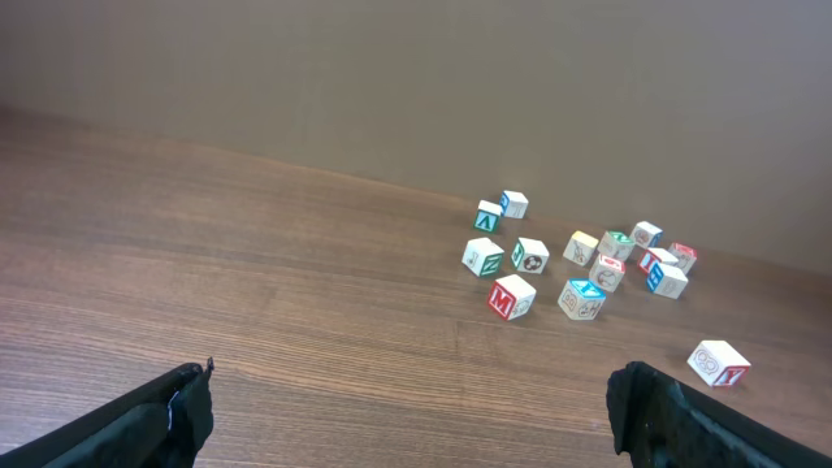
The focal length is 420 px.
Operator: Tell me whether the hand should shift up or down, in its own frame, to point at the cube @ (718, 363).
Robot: down
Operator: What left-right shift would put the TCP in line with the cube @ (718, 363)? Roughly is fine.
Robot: 278 mm right
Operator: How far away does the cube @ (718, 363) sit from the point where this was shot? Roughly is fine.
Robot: 384 mm
